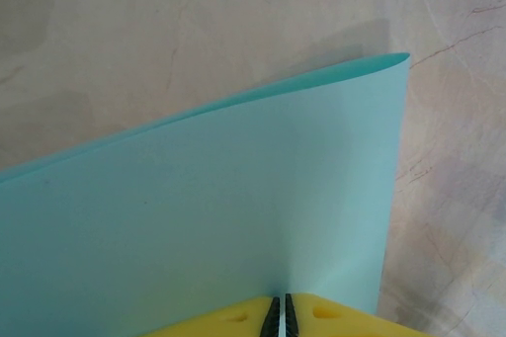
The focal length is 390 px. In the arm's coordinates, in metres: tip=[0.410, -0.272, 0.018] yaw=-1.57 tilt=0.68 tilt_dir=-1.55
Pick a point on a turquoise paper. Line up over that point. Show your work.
Turquoise paper: at (210, 223)
Spot straight below the gripper: (274, 309)
Error right in the picture ≈ -0.016 m
Error up in the picture ≈ 0.033 m
Picture right, in the arm's axes = (cos(yaw), sin(yaw)) = (cos(-1.57), sin(-1.57)) = (0.001, -1.000)
Picture up, in the arm's axes = (-sin(yaw), cos(yaw)) = (1.000, 0.001)
Move = error right * picture right + error up * picture up = -0.016 * (0.001, -1.000) + 0.033 * (1.000, 0.001) = (0.033, 0.016) m
New position = tip + move = (0.410, -0.272) + (0.033, 0.016) = (0.443, -0.256) m
Distance to move = sqrt(0.033^2 + 0.016^2) = 0.037 m
Lined up before the move (within 0.02 m)? 0.037 >= 0.02, so no
